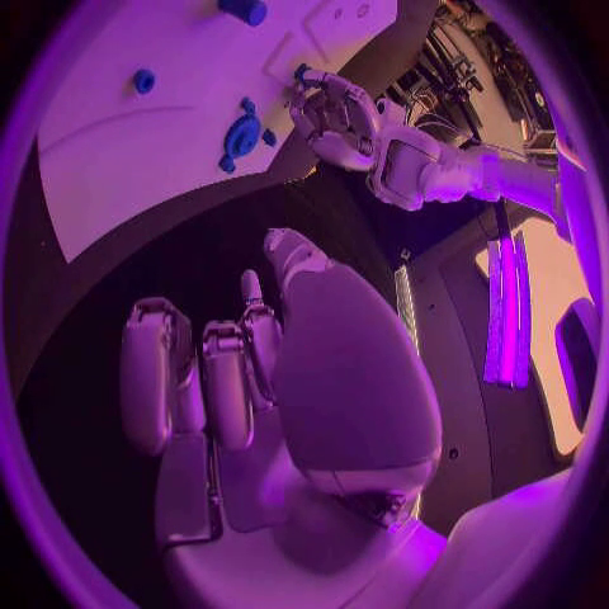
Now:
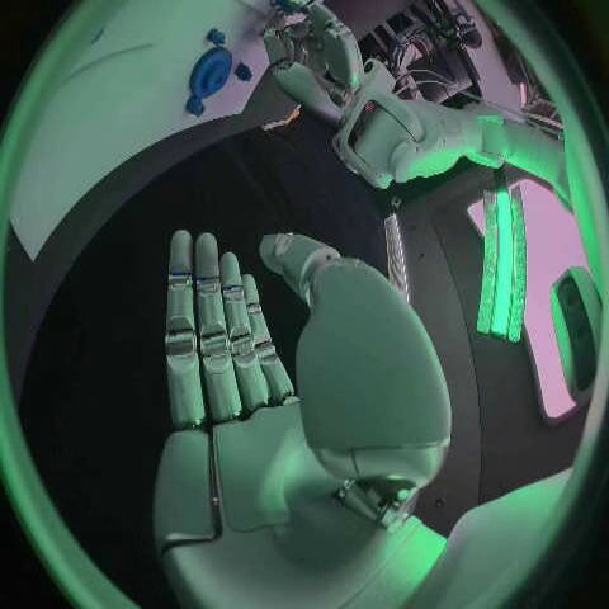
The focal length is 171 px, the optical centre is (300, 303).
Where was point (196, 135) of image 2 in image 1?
[226, 187]
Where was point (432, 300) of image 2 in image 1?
[441, 351]
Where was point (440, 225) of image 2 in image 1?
[449, 275]
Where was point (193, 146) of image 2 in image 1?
[223, 197]
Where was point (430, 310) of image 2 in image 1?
[440, 361]
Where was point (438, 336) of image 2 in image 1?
[448, 388]
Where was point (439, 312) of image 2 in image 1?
[449, 363]
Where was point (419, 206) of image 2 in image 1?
[428, 257]
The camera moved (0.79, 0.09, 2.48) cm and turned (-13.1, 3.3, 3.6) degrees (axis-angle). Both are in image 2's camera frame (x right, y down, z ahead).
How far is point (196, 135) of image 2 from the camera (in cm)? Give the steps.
Same point in image 1: (226, 187)
Lens distortion: too large to triangulate
Depth ≈ 21.4 cm
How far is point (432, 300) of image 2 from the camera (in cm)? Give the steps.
Same point in image 1: (441, 351)
Lens distortion: too large to triangulate
Depth ≈ 141.0 cm
